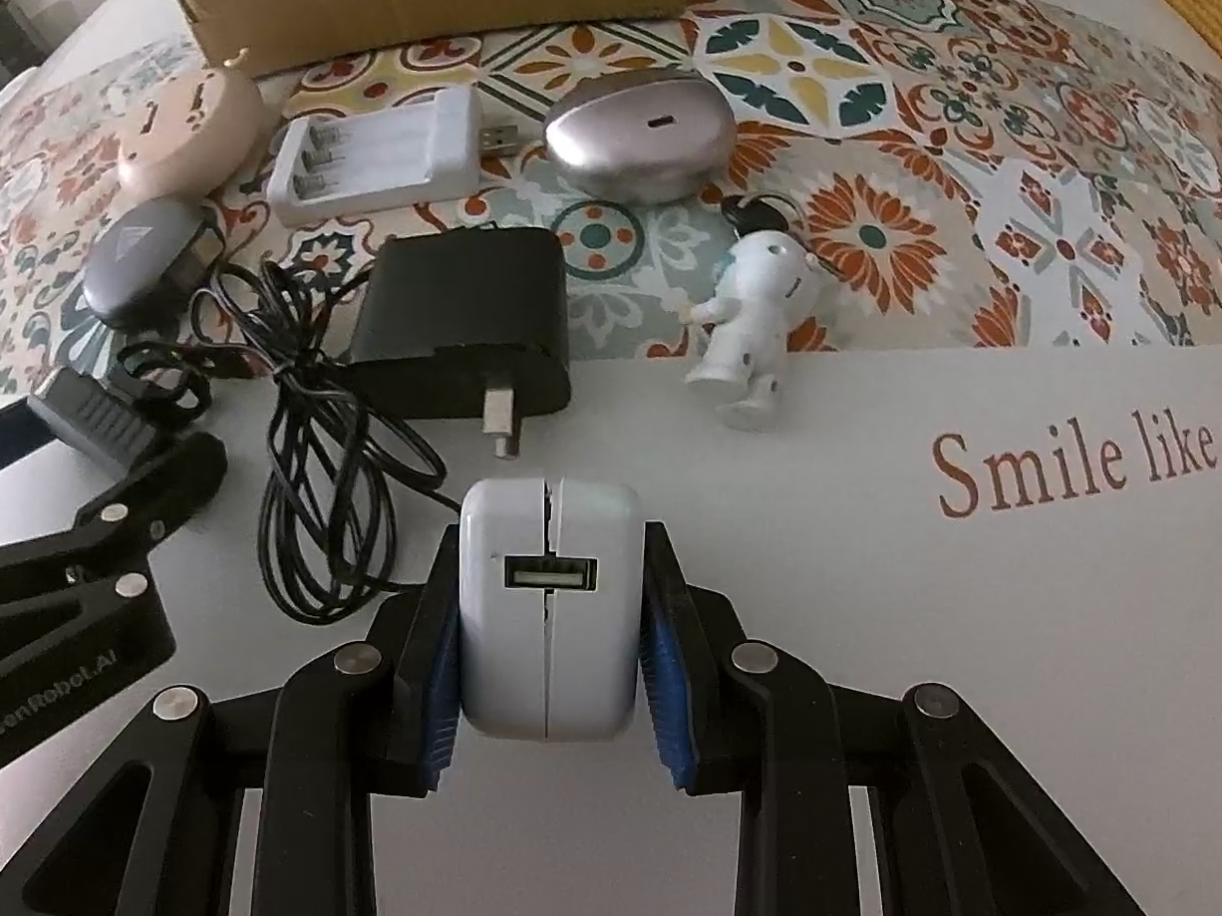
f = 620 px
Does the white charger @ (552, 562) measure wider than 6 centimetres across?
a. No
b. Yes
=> a.
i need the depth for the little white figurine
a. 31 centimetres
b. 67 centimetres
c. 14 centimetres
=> c.
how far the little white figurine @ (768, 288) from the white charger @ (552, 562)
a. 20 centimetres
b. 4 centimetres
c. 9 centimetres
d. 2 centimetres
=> c.
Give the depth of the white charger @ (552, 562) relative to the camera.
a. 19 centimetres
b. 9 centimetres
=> b.
